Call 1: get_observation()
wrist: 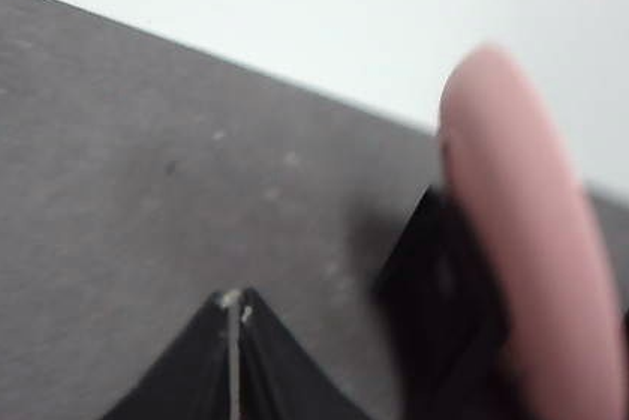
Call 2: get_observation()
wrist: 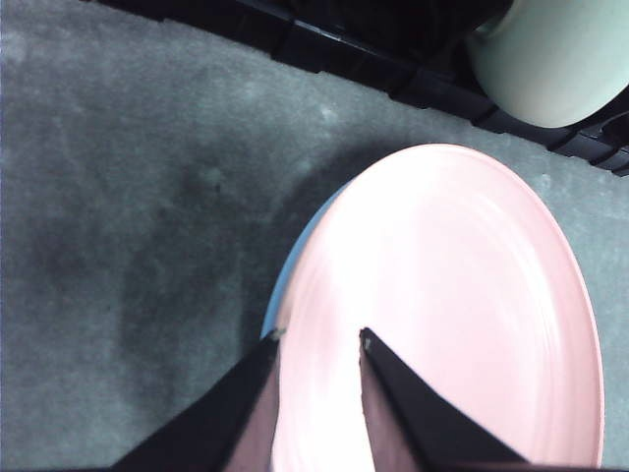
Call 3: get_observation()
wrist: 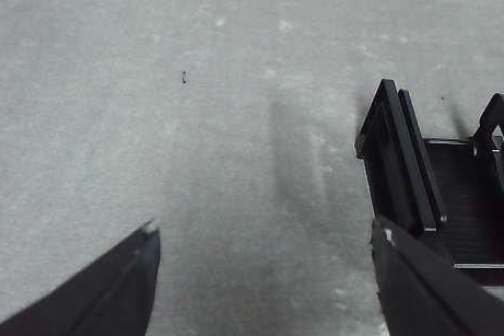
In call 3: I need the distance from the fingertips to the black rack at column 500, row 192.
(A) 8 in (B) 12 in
(B) 12 in

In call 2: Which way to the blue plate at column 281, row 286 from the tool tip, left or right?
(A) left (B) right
(A) left

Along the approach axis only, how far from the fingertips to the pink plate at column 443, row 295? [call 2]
4 in

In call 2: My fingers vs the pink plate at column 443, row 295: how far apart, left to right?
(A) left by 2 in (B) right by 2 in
(B) right by 2 in

